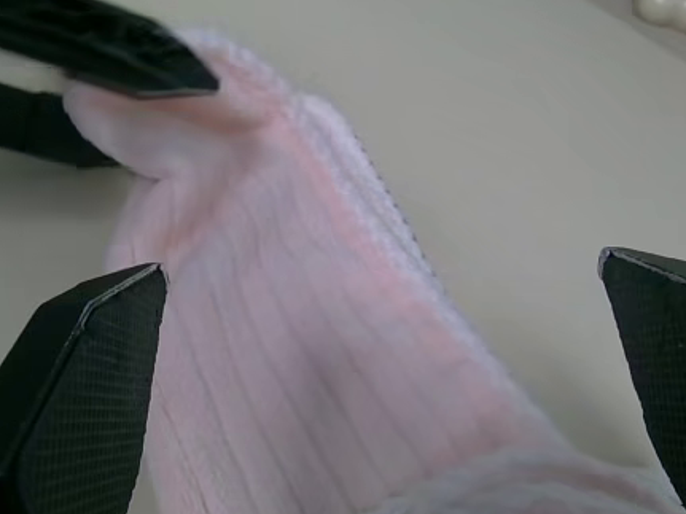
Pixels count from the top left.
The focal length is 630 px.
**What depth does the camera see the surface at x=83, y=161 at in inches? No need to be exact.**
Depth: 9 inches.

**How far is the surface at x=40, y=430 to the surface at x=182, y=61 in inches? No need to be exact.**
My estimate is 7 inches.

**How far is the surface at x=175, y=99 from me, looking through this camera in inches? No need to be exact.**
I'd say 9 inches.

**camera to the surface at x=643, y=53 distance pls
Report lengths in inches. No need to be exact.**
17 inches, roughly.

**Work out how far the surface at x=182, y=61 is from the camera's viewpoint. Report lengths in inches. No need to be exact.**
Around 8 inches.

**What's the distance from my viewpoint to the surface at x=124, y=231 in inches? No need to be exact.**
About 9 inches from the camera.

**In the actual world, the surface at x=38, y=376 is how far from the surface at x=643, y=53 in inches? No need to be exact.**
About 19 inches apart.

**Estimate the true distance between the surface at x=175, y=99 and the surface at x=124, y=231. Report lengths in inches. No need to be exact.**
About 2 inches apart.

